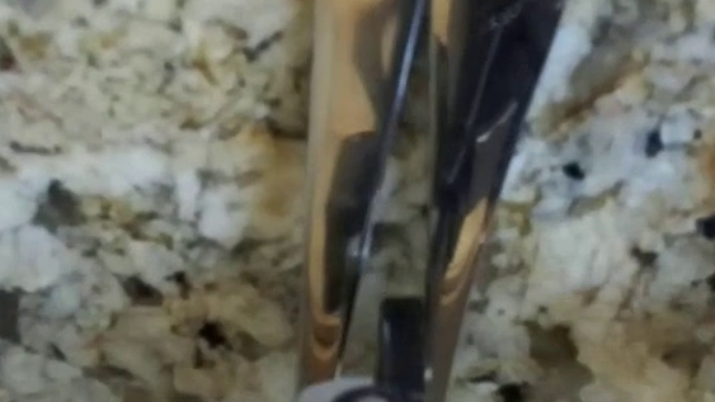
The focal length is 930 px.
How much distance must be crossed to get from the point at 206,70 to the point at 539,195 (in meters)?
0.060

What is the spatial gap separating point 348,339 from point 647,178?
2.46 inches

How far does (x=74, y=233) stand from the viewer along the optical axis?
0.559ft

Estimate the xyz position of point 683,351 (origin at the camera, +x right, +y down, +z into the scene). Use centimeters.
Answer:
(6.3, 2.9, 17.4)

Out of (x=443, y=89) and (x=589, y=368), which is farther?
(x=589, y=368)

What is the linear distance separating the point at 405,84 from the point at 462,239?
0.029m

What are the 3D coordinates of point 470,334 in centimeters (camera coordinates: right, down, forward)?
(2.2, 2.5, 17.5)

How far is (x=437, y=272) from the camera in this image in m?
0.165

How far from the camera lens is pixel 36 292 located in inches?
6.92

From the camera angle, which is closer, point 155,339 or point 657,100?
point 657,100

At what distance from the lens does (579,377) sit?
177 mm

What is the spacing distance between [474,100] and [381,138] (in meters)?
0.017

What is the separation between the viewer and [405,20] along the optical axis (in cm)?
14.7

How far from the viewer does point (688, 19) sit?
14.7 cm

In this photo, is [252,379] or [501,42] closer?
[501,42]

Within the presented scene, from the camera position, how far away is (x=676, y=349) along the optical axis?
0.569 ft

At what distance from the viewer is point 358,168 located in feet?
0.516
